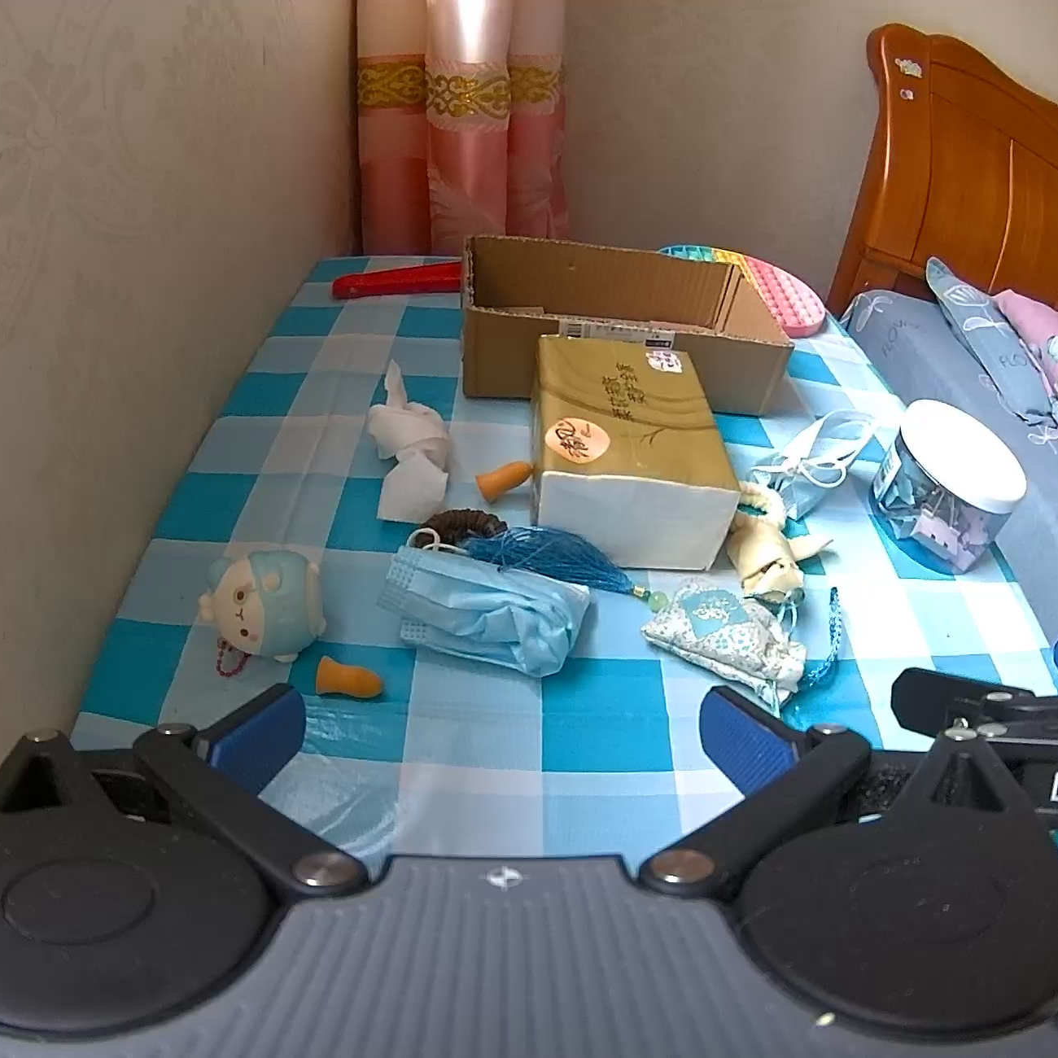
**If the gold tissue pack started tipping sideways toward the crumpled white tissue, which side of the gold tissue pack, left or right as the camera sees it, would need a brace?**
left

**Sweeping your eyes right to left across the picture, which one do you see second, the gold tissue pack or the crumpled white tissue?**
the crumpled white tissue

